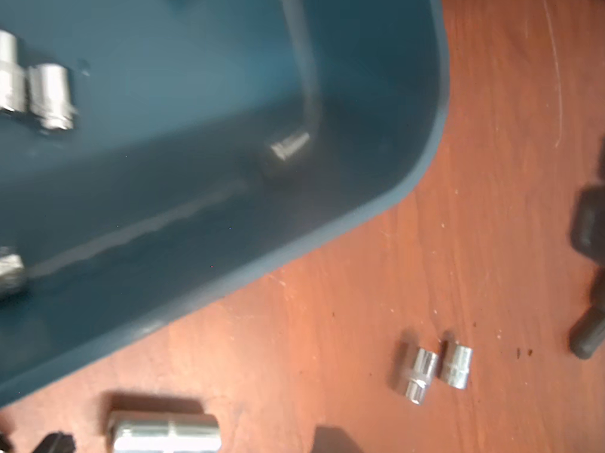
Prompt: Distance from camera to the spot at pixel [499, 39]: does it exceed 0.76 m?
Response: nope

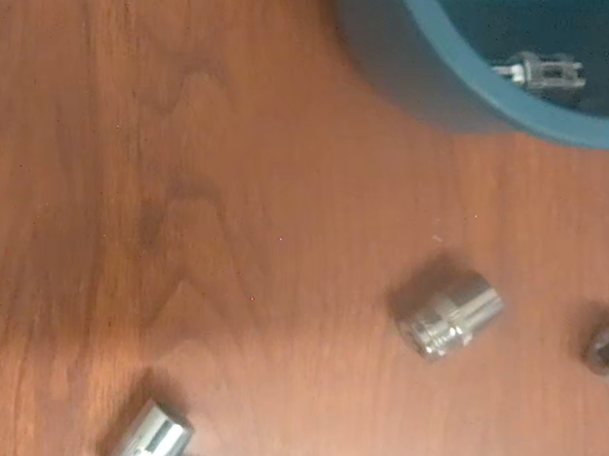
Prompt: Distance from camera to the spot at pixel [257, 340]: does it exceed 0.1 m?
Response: yep

